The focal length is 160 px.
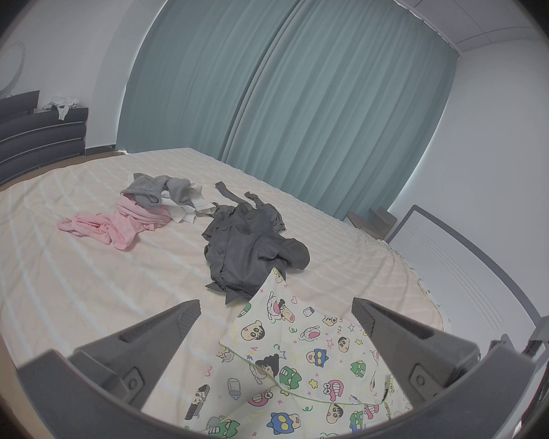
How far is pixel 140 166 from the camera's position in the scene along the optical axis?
0.63m

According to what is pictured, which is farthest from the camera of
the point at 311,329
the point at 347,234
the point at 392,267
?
the point at 347,234

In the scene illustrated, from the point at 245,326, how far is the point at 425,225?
53.82 inches

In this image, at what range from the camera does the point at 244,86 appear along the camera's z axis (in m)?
1.16

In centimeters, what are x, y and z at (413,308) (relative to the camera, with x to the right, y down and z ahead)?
(55.0, 34.8, 45.7)

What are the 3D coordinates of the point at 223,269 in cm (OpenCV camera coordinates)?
(-10.6, 10.4, 32.1)

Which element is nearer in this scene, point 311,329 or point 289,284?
point 311,329

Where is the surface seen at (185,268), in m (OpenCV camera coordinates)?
(-0.212, 0.117, 0.345)

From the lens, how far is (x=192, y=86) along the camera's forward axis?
46.84 inches

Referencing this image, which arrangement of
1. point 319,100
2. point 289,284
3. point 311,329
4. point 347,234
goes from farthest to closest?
point 319,100 > point 347,234 > point 289,284 > point 311,329

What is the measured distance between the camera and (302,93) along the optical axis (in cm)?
114.8

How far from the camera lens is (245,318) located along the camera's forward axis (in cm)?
29.1

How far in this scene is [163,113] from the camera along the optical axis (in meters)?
1.32

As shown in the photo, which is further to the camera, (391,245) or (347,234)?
(391,245)

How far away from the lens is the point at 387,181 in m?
1.41

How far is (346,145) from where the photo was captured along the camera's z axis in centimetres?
128.4

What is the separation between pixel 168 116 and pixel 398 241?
250.3 centimetres

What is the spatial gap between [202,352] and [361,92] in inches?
71.14

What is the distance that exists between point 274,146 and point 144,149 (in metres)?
1.57

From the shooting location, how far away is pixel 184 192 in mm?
441

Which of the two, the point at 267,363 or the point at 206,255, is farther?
the point at 206,255

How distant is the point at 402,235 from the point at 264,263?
133.3cm

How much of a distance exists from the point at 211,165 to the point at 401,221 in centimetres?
162.1
